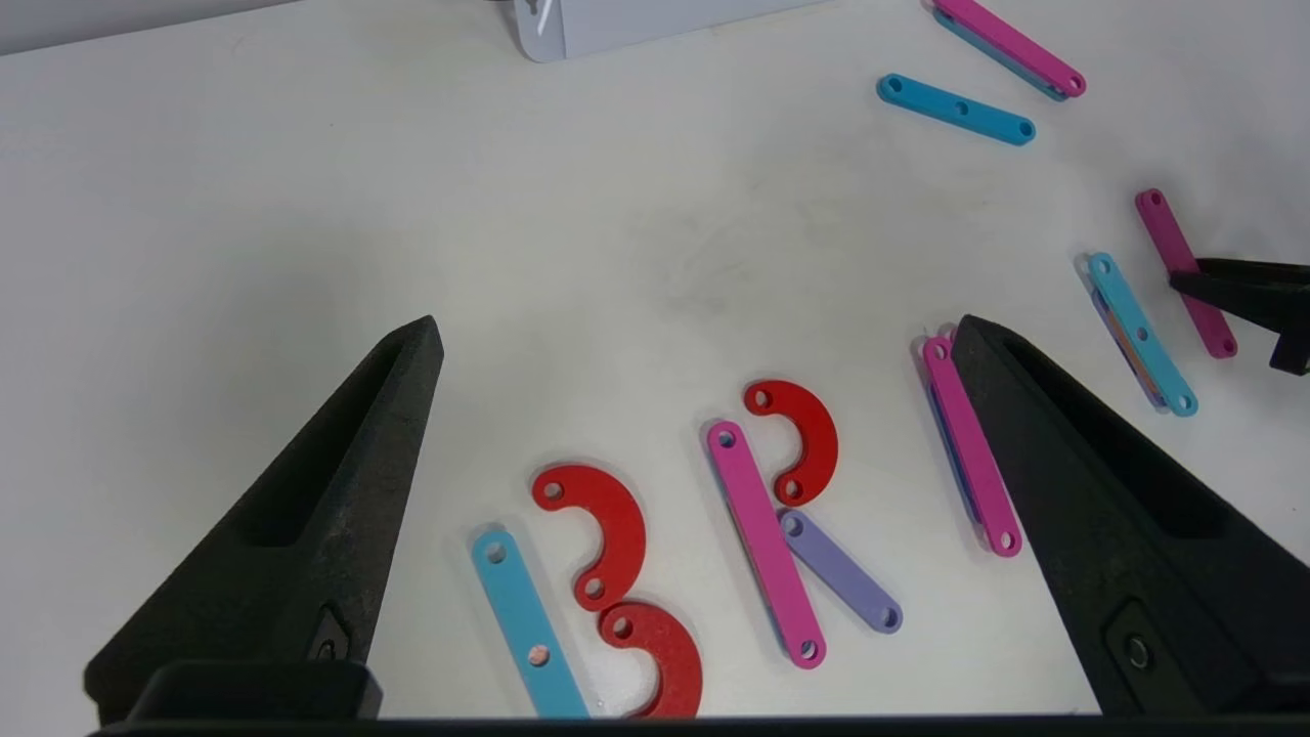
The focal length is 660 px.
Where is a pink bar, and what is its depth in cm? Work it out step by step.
Pixel: (725, 438)
Endpoints: (719, 422), (812, 668)
Span in pixels = sqrt((812 - 719)^2 + (668 - 422)^2) = 263 px
True span: about 13.1 cm
Depth = focal length * true span / span in pixels = 660 * 13.1 / 263 = 32.9 cm
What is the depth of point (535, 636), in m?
0.298
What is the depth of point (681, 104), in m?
0.392
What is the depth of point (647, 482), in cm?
33.7
